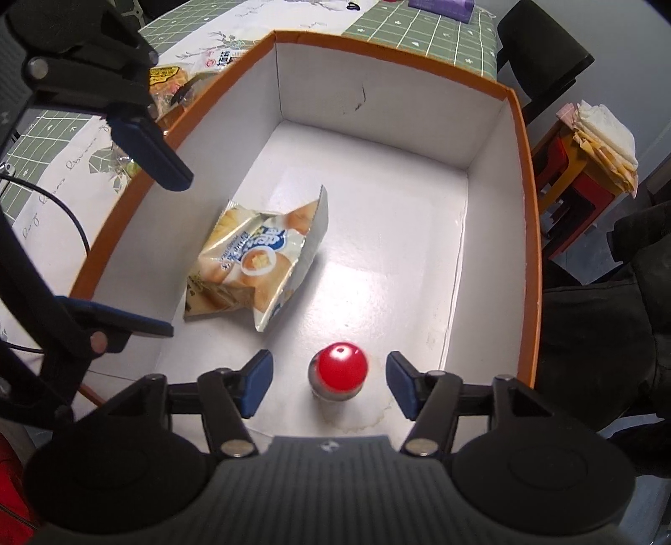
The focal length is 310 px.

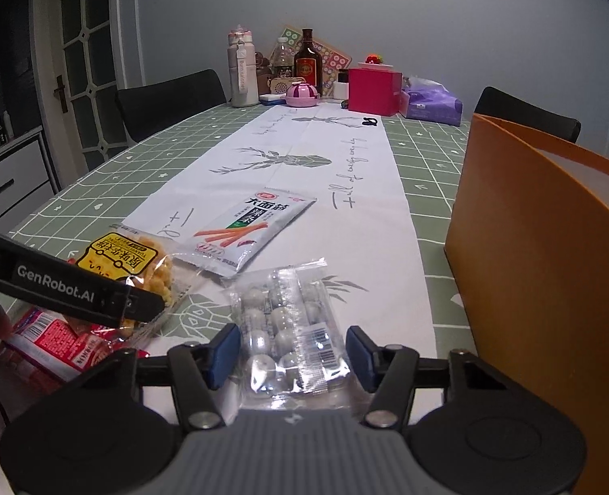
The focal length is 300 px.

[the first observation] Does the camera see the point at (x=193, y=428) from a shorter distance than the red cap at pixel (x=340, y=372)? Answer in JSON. {"estimate": false}
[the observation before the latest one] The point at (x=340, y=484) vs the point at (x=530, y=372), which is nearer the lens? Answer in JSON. {"estimate": "point at (x=340, y=484)"}
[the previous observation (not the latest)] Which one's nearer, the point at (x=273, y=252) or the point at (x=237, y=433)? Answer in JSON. {"estimate": "point at (x=237, y=433)"}
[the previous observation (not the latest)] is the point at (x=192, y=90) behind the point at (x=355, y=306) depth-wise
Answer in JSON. {"estimate": true}
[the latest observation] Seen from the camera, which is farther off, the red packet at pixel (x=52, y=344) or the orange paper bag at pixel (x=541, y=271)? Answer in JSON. {"estimate": "red packet"}
